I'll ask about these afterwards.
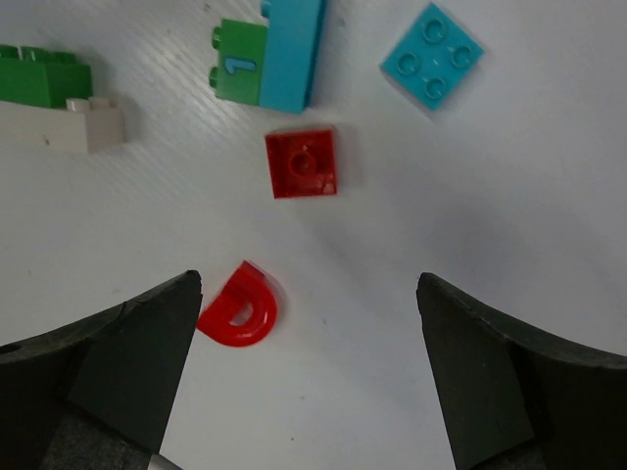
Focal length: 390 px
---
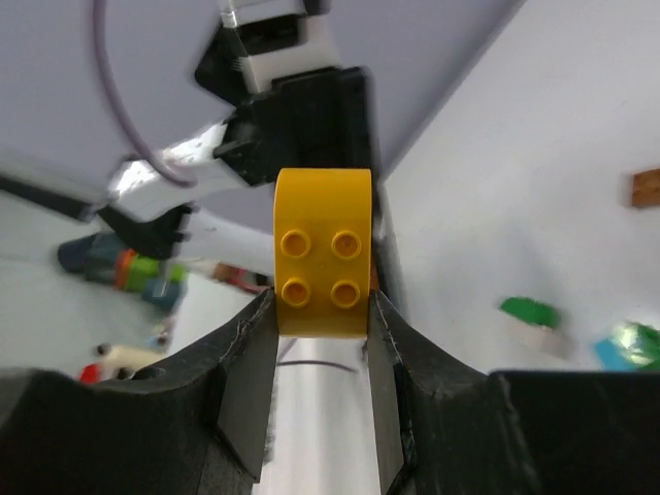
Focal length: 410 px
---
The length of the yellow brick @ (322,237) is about 6 cm.
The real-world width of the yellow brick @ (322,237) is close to 3 cm.
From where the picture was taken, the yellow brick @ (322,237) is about 13 cm away.
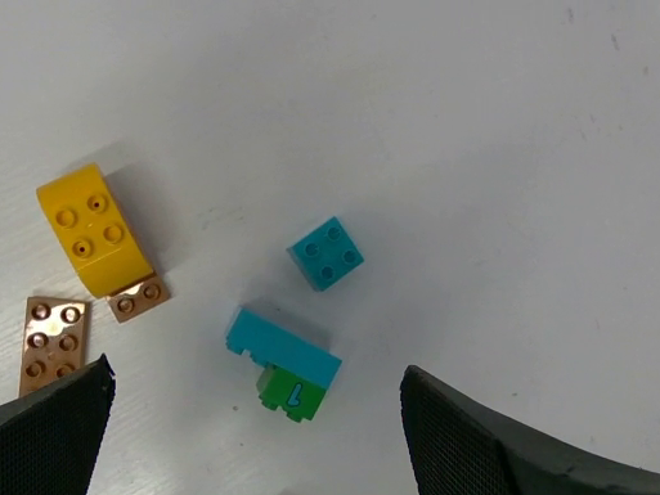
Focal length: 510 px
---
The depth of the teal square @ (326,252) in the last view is 29 cm.
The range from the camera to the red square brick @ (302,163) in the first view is 19 cm.
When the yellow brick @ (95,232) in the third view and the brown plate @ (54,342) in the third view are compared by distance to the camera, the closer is the yellow brick.
